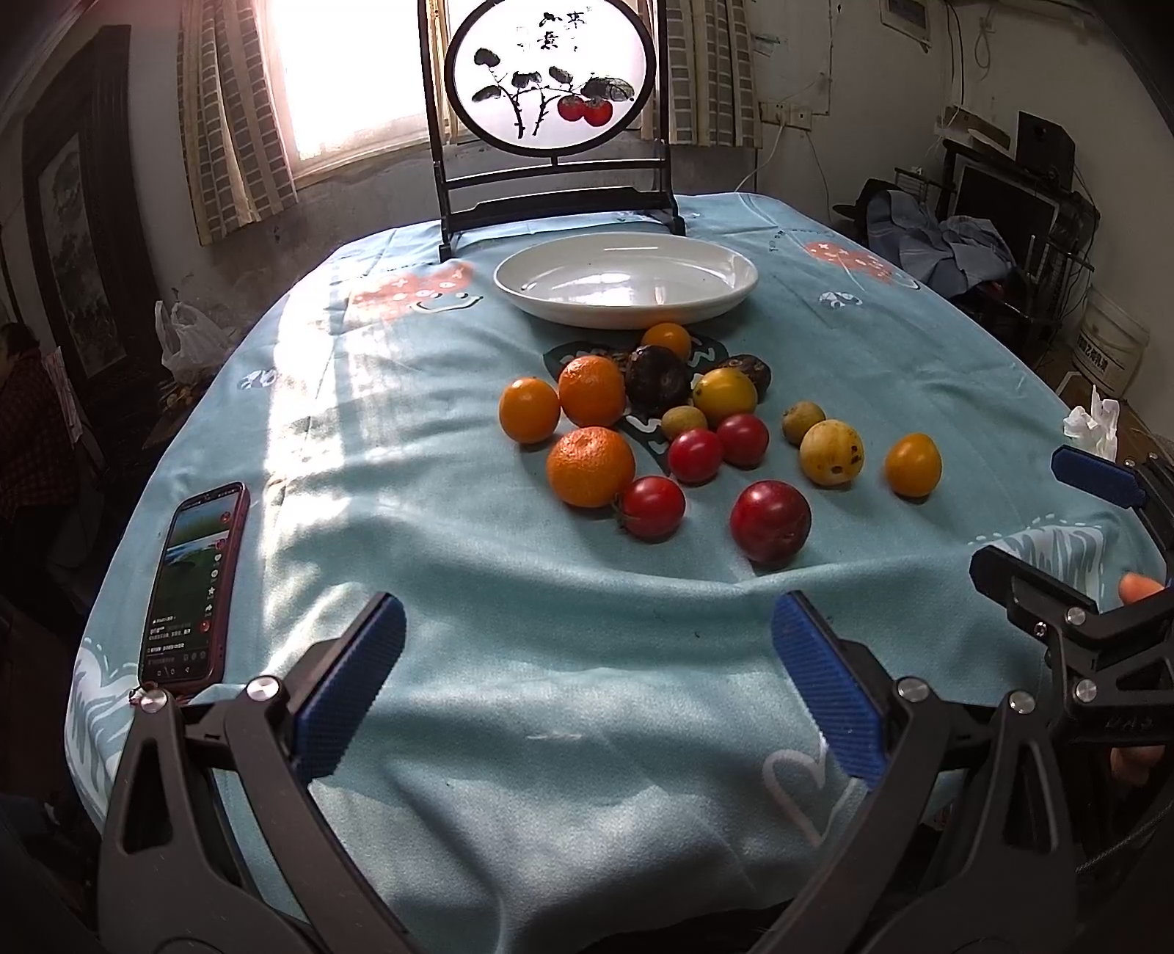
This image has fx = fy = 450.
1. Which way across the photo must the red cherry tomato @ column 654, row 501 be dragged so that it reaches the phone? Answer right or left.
Left.
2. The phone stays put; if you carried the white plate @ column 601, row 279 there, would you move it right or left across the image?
Left.
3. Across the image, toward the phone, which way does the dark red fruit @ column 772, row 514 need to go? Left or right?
Left.
